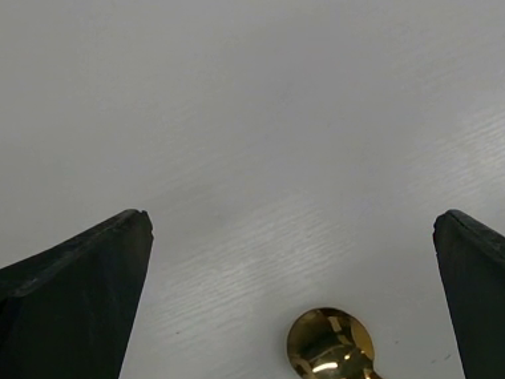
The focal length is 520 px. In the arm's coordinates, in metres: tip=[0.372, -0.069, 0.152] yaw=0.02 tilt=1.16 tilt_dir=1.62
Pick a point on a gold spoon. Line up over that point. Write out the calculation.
Gold spoon: at (330, 346)
Going straight down, the gripper lands at: (317, 259)
Gap right in the image ≈ 0.007 m
Gap up in the image ≈ -0.043 m
Image right, in the arm's axes = (cos(yaw), sin(yaw)) = (cos(0.02), sin(0.02)) = (1.000, 0.020)
Image up, in the arm's axes = (-sin(yaw), cos(yaw)) = (-0.020, 1.000)
Move = gap right × image right + gap up × image up = 0.007 × (1.000, 0.020) + (-0.043) × (-0.020, 1.000) = (0.008, -0.043) m
New position = tip + move = (0.372, -0.069) + (0.008, -0.043) = (0.380, -0.112) m
Distance to move = √(0.008² + (-0.043)²) = 0.044 m
Lined up already (within 0.02 m)? 0.044 ≥ 0.02, so no
